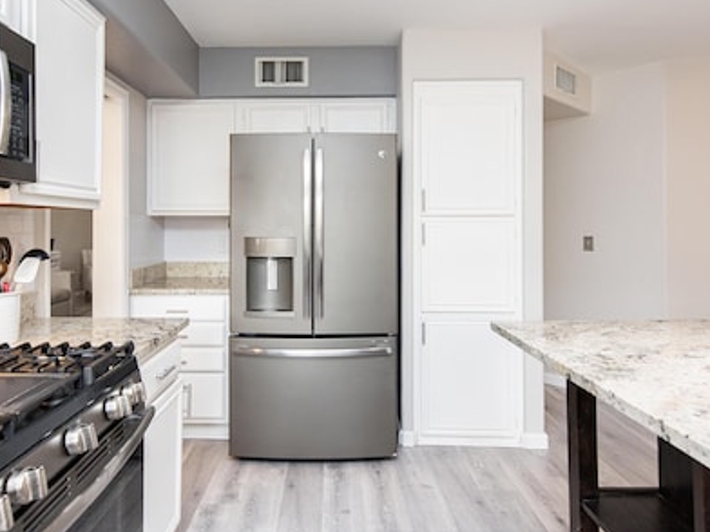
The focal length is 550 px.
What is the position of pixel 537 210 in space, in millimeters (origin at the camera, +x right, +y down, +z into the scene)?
(1037, -328, 3243)

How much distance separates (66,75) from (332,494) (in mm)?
2141

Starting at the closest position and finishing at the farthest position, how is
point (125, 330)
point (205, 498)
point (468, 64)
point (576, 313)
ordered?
point (125, 330), point (205, 498), point (468, 64), point (576, 313)

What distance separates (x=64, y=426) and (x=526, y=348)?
119 centimetres

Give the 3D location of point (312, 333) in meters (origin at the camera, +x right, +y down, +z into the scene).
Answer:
(-0.23, 0.35, 2.96)

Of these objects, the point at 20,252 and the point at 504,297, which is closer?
the point at 20,252

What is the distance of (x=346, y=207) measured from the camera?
2.95m

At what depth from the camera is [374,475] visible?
2915mm

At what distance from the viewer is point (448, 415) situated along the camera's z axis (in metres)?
3.29

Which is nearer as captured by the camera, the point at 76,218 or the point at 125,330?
the point at 125,330

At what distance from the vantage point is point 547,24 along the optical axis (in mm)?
3111

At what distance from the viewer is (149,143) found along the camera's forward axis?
343cm

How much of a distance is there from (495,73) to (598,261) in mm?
1811

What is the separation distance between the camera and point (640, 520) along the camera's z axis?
5.26ft

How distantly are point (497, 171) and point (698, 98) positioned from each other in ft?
5.69

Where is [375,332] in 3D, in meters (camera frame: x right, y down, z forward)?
(0.10, 0.35, 3.01)

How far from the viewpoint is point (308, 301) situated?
116 inches

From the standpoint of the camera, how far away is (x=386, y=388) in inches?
119

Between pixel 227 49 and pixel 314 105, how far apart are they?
67 centimetres

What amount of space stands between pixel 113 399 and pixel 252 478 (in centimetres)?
163

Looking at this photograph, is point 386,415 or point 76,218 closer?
point 386,415

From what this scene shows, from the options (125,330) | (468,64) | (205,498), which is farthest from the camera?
(468,64)

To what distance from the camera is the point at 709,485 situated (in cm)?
113
